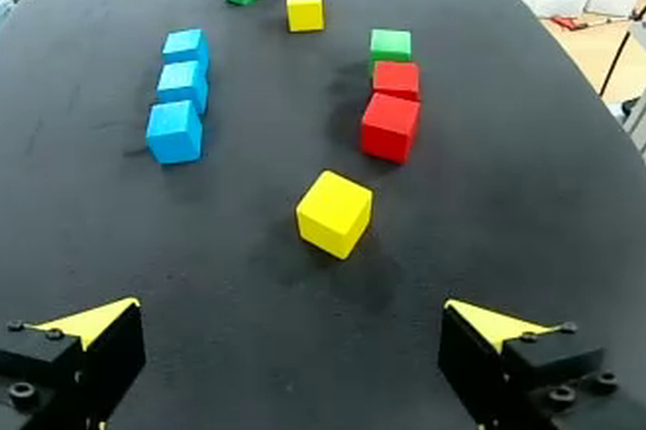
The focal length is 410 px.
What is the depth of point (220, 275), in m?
0.227
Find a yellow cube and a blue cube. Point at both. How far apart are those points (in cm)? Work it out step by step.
Yellow cube: at (334, 211), depth ≈ 21.3 cm
Blue cube: at (173, 136), depth ≈ 26.5 cm
Offset across the image ≈ 10.8 cm
Depth offset = 26.5 - 21.3 = 5.2 cm
Straight-line distance = √(offset across the image² + depth offset²) = √(10.8² + 5.2²) = 12.0 cm
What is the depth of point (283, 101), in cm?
31.3
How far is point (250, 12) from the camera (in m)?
0.403
